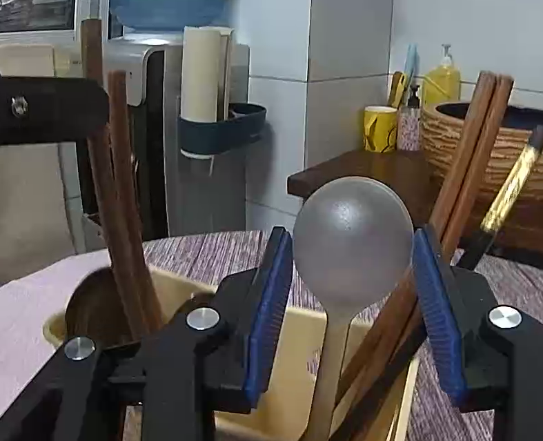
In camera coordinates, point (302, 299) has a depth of 450 millimeters.
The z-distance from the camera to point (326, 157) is 945 millimeters.
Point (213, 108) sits 732 millimeters from the camera.
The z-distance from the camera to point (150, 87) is 712 millimeters.
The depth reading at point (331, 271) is 120 millimeters.
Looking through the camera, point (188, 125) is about 750 millimeters away.
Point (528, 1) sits 793 millimeters from the camera.
